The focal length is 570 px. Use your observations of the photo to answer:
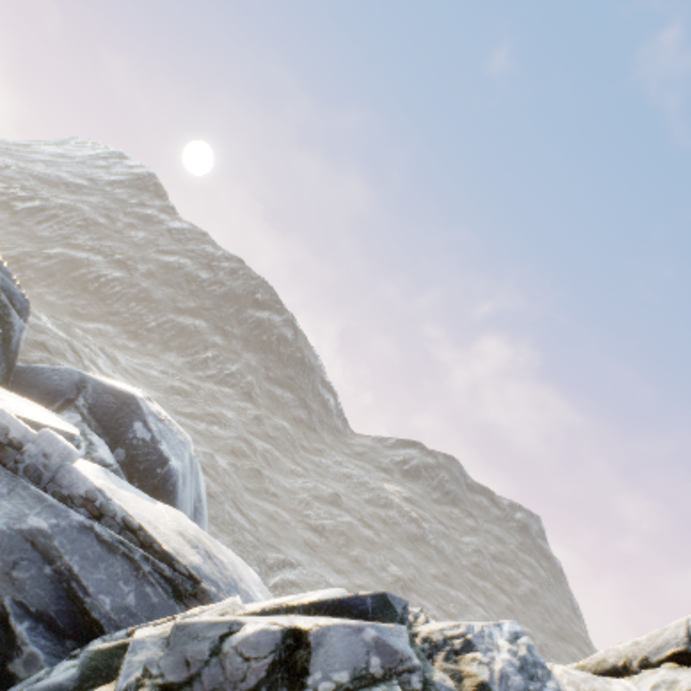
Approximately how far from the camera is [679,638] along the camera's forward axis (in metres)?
6.88

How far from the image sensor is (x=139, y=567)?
8.27 metres

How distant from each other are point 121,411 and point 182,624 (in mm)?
14878

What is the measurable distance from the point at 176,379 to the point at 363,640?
67.5 m

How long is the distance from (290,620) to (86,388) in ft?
53.5

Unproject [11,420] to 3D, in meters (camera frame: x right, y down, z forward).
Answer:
(-6.05, 1.34, 9.39)

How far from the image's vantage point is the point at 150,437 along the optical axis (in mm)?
18757

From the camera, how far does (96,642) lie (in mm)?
6857

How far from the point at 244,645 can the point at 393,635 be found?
1607 mm

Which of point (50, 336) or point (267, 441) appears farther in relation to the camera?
point (267, 441)

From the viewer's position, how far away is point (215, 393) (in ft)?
249

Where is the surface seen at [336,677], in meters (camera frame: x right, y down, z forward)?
(-0.09, 3.26, 5.22)

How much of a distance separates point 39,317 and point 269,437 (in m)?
38.9

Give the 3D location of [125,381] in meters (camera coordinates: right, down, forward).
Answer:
(-22.62, 3.72, 55.28)

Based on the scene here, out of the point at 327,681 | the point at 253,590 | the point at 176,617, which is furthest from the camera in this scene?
the point at 253,590

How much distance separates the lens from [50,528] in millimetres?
7691

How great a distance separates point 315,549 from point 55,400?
36697 millimetres

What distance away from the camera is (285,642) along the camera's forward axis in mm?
5400

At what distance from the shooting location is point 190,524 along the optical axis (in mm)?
15735

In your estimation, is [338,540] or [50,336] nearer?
[50,336]

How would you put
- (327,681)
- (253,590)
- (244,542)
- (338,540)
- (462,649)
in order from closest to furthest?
1. (327,681)
2. (462,649)
3. (253,590)
4. (244,542)
5. (338,540)

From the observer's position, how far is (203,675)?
4.97 meters

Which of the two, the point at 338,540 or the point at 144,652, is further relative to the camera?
the point at 338,540
